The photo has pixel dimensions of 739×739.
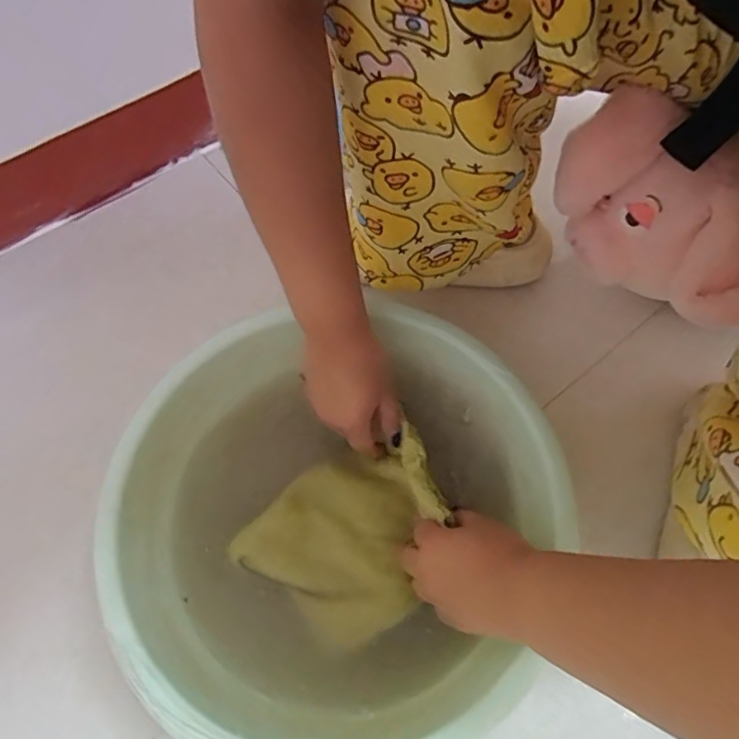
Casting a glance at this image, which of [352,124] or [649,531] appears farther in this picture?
[649,531]

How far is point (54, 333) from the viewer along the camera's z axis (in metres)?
0.596

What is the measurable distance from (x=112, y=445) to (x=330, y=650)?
293mm

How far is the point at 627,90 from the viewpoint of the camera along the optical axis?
39.1 cm

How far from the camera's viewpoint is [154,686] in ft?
1.108

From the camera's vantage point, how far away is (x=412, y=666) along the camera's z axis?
0.391m

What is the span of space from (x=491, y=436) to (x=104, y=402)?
0.394m

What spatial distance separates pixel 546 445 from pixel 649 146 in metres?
0.230

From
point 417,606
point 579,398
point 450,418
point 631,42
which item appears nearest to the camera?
point 631,42

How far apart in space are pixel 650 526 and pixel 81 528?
1.719ft

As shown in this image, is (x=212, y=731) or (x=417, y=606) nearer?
(x=212, y=731)

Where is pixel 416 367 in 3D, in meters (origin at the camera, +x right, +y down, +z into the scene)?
(0.042, -0.002, 0.480)

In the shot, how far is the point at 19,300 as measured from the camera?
0.627 meters

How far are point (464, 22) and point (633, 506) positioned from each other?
1.389ft

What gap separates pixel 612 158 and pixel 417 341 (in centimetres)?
20.4

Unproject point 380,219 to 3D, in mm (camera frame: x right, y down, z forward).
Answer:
(9, -127, 449)

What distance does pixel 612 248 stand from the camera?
437 millimetres

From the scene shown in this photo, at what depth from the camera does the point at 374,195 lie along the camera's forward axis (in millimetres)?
428

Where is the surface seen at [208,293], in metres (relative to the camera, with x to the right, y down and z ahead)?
(-0.185, -0.088, 0.613)

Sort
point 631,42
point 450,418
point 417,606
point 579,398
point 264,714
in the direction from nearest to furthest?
point 631,42 < point 264,714 < point 417,606 < point 450,418 < point 579,398

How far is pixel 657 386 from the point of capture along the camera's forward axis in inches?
21.40

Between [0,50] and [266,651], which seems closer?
[266,651]

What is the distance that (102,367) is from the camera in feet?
1.895
